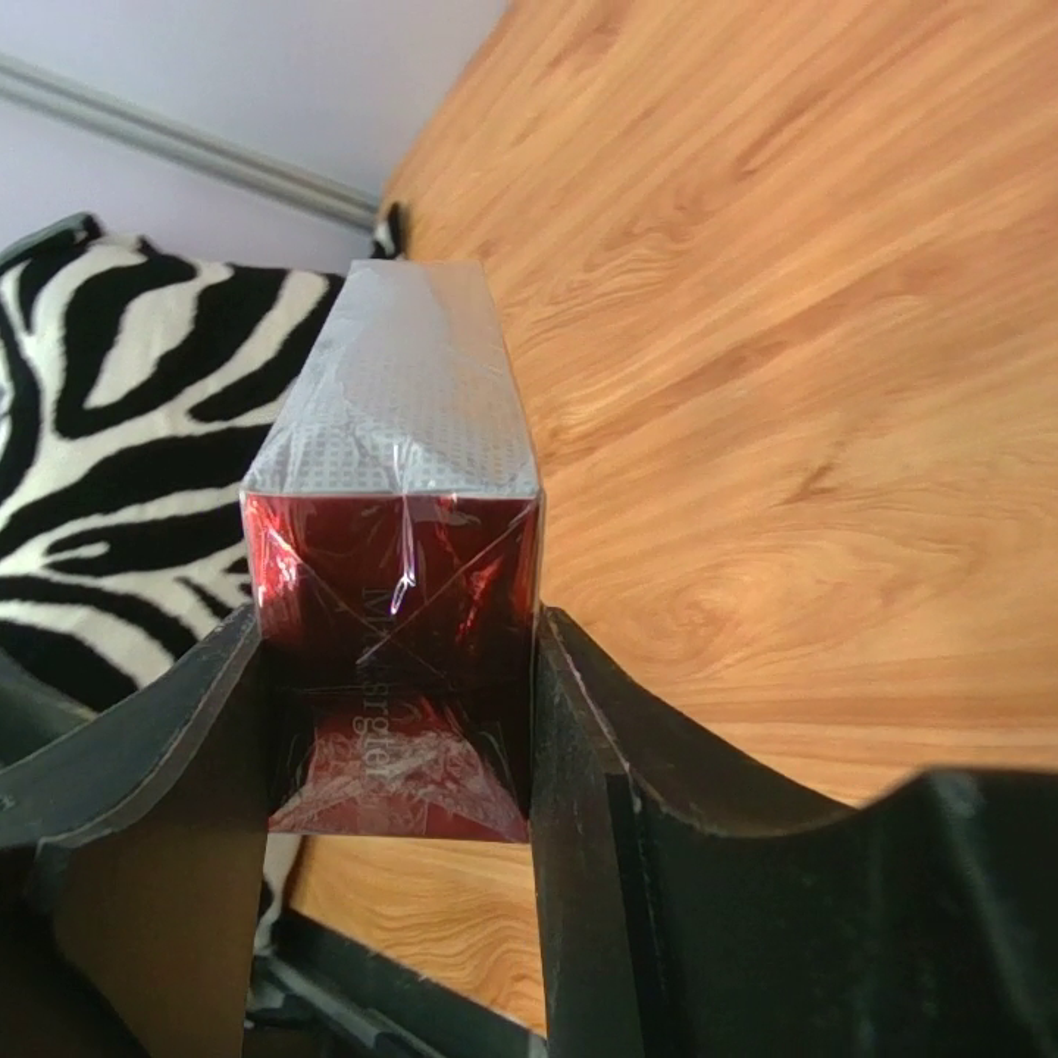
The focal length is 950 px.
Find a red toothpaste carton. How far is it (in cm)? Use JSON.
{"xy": [391, 501], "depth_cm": 12.0}
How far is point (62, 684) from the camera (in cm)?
66.0
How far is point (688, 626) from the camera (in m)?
0.361
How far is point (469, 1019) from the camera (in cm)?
44.3
